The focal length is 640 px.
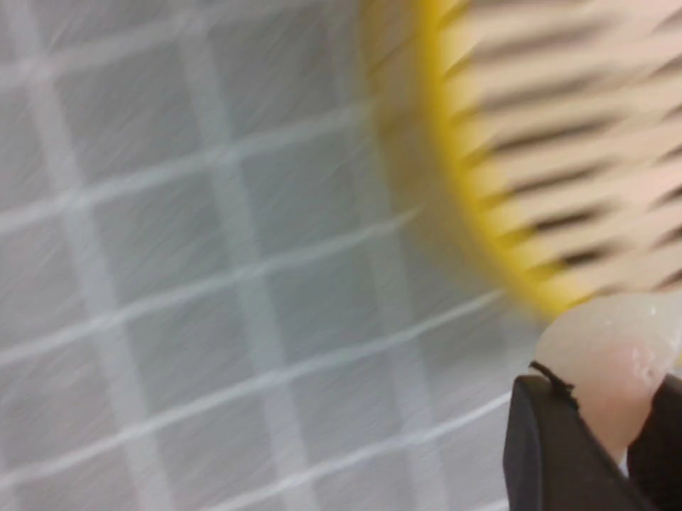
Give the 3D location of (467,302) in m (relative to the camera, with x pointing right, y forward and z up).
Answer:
(0.051, 0.258, -0.019)

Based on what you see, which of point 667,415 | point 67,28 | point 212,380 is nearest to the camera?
point 667,415

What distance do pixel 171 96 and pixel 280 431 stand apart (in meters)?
0.13

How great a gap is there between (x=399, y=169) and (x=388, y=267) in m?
0.04

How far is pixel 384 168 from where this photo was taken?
24.3 cm

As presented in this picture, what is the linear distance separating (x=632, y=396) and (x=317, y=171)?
0.15 metres

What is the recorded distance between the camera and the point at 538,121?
226 mm

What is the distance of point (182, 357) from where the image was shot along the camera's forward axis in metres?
0.23

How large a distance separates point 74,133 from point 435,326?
150mm

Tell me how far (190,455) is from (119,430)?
0.088 feet

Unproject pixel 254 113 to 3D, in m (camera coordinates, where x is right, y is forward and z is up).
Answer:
(-0.031, 0.230, 0.051)

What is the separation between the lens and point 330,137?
237mm

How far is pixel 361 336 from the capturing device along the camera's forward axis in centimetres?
24.8

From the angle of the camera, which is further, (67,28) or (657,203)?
(657,203)

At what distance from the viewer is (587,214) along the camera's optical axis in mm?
229

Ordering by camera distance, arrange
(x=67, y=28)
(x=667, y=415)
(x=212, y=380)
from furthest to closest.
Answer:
(x=212, y=380) > (x=67, y=28) > (x=667, y=415)

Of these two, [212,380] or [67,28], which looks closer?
[67,28]

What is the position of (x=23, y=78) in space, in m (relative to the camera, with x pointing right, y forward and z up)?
(-0.103, 0.211, 0.058)

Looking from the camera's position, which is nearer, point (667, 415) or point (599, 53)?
point (667, 415)

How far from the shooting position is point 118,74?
0.22 meters

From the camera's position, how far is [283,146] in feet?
0.77

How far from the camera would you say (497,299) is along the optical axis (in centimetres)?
26.0

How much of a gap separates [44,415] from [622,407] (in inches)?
7.47
